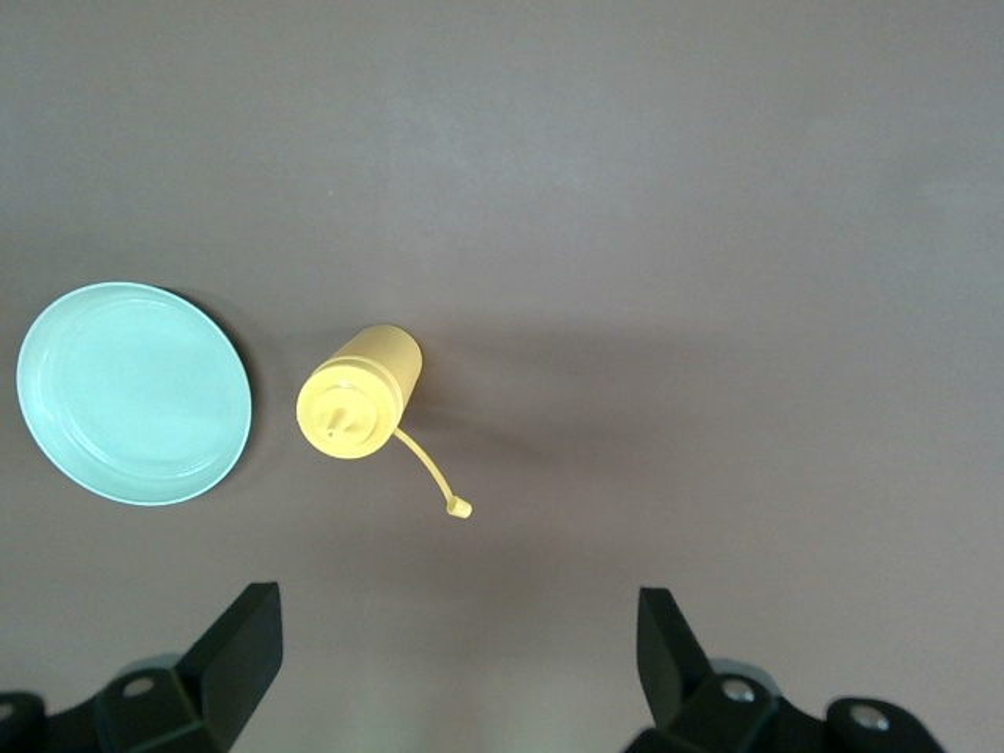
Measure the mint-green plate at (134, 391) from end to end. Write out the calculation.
True size ≈ 19.5 cm
Edges: (19, 393), (250, 393)
Size in the image = 250 − 19 = 231 px
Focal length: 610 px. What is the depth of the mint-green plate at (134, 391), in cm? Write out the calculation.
Distance = focal length × true size ÷ size in the image = 610 × 19.5 ÷ 231 = 51.5 cm
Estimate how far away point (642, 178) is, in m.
0.503
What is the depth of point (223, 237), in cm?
51.2
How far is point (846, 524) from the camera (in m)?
0.579
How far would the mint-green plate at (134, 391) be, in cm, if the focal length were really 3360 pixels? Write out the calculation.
Distance = focal length × true size ÷ size in the image = 3360 × 19.5 ÷ 231 = 283.6 cm
